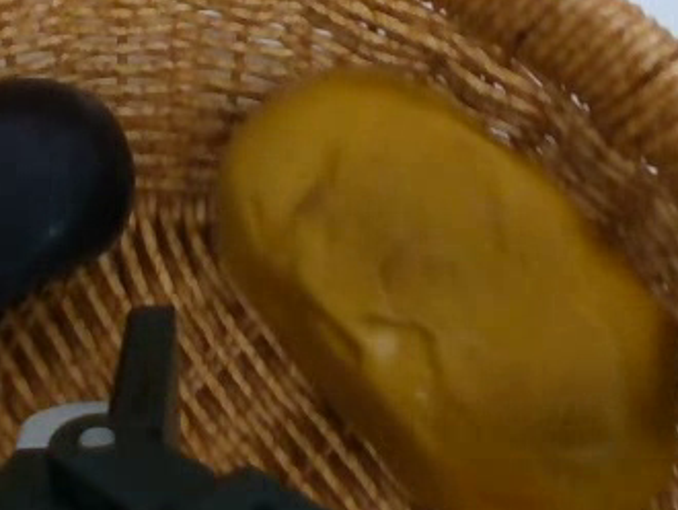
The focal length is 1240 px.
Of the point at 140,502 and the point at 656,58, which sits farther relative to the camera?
the point at 656,58

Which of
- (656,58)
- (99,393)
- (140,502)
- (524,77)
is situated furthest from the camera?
(99,393)

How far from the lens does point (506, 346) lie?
19.9 cm

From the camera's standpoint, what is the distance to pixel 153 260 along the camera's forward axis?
0.254 m

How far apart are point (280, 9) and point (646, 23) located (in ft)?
0.231

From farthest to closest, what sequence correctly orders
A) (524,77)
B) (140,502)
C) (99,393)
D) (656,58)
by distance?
1. (99,393)
2. (524,77)
3. (656,58)
4. (140,502)

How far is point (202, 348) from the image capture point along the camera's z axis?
0.823 ft

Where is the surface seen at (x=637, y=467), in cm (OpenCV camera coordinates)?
(4.6, 3.3, 20.1)

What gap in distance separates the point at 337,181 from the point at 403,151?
0.040ft

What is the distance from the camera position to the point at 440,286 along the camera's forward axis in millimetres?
201

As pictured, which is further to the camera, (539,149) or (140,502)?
(539,149)

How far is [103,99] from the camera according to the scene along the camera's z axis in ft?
0.833

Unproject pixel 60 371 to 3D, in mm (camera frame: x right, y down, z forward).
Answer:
(-56, 23, 248)

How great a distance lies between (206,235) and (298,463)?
0.169 ft

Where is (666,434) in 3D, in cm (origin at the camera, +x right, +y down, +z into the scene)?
(5.2, 2.8, 20.4)

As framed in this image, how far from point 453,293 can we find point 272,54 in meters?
0.072

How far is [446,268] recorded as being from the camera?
20.2 cm

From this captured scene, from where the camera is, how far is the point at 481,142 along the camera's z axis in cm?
21.2

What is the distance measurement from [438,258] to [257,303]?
40mm

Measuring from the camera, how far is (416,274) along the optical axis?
20.2cm

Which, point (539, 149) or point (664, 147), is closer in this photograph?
point (664, 147)

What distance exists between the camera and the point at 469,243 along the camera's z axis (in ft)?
0.668

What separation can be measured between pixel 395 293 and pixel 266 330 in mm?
58
